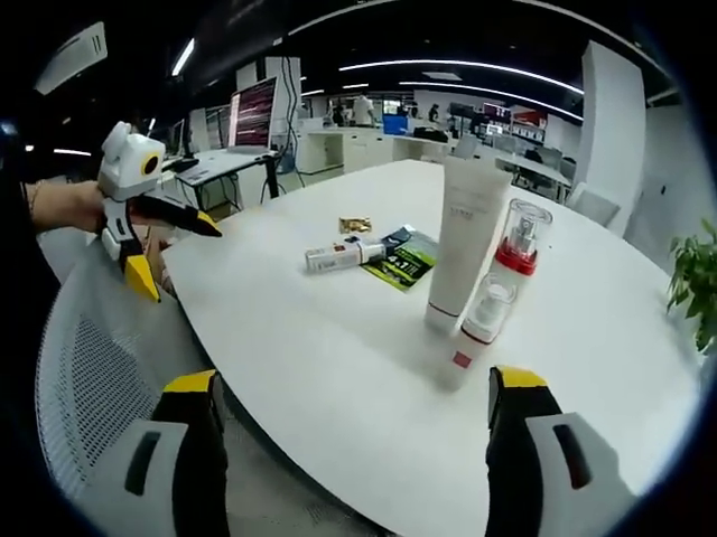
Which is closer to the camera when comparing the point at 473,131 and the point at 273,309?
the point at 273,309

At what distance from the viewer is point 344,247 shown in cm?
35.9

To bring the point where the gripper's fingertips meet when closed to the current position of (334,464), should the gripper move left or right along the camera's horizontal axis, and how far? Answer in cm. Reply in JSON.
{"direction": "left", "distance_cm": 2.8}

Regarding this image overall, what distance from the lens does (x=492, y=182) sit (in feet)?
0.52

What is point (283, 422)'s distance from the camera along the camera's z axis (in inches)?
6.98

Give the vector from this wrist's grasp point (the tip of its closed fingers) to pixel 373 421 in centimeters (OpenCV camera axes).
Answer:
(0.5, 8.0, 5.2)

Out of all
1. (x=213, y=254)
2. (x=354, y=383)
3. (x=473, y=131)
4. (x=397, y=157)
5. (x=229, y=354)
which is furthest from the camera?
(x=473, y=131)

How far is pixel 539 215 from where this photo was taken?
13.9 cm

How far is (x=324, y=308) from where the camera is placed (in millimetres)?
298

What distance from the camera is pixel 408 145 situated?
2.60 meters

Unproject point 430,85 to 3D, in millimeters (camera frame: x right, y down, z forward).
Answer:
(1945, -4741, 4509)

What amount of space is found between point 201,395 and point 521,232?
0.738 ft

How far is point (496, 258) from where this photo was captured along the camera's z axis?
6.74 inches

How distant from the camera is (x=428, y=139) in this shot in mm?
2291

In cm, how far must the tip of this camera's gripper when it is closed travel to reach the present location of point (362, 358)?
11.6

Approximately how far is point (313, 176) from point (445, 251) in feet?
12.21

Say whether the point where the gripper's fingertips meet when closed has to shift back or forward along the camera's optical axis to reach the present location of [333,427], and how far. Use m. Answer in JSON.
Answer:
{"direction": "forward", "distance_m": 0.047}

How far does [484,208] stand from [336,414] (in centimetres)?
22.1

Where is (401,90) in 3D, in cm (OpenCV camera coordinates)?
(118.0, -456.5, 467.2)

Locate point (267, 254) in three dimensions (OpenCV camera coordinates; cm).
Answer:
(-15.8, -2.7, 40.6)

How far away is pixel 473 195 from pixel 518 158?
309.3 cm

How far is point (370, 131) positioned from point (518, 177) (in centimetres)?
227.7

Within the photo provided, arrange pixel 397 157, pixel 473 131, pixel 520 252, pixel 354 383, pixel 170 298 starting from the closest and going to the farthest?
pixel 520 252, pixel 354 383, pixel 170 298, pixel 397 157, pixel 473 131

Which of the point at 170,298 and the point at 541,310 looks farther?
the point at 170,298

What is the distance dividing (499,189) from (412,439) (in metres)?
0.22

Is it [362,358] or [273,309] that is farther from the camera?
[273,309]

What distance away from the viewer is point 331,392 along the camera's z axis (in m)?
0.20
